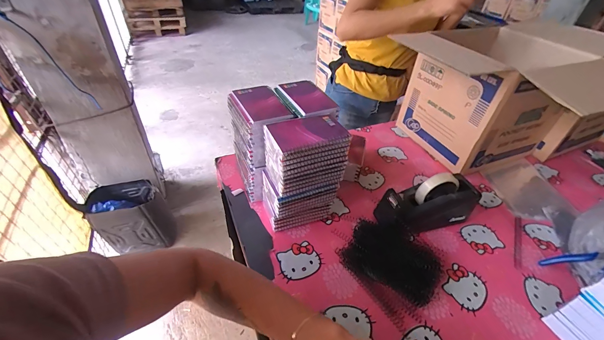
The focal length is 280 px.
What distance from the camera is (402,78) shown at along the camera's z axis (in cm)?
106.7

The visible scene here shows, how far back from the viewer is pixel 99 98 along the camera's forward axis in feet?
3.94

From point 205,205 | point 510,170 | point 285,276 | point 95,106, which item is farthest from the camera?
point 205,205

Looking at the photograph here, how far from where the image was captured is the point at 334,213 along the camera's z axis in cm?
64.1

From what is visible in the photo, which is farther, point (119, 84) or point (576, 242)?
point (119, 84)

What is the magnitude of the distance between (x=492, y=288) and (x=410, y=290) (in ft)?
0.56

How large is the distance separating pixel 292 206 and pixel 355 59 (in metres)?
0.73

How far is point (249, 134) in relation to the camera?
1.683 ft

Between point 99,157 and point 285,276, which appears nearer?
point 285,276

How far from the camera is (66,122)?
1231 mm

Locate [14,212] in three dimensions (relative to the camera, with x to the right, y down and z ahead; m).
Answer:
(-0.913, 0.135, 0.885)

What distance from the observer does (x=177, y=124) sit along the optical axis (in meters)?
2.59

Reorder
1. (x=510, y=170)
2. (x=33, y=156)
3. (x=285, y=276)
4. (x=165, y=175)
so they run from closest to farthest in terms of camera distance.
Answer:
(x=285, y=276)
(x=510, y=170)
(x=33, y=156)
(x=165, y=175)

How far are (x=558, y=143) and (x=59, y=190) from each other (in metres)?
1.81

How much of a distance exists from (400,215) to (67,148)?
150.9 cm

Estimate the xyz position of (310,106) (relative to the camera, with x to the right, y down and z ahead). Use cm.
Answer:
(1.9, -13.8, 60.3)

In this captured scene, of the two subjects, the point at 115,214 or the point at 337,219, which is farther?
the point at 115,214

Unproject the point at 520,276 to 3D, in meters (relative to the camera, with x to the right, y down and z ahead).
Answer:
(0.434, 0.210, 0.553)

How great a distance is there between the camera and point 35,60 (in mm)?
1053

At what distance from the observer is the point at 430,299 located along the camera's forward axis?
49.6cm

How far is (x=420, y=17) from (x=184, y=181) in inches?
71.96

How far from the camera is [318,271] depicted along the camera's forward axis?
53.4cm

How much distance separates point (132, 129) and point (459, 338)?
4.862 ft
